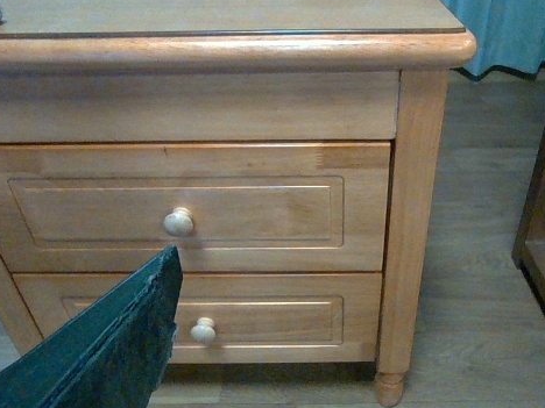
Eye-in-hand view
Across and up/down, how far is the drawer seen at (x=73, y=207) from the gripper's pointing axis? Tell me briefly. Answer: Go 24.1 cm to the left and 18.7 cm down.
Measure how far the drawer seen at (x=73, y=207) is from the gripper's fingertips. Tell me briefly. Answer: The gap is 40.6 cm.
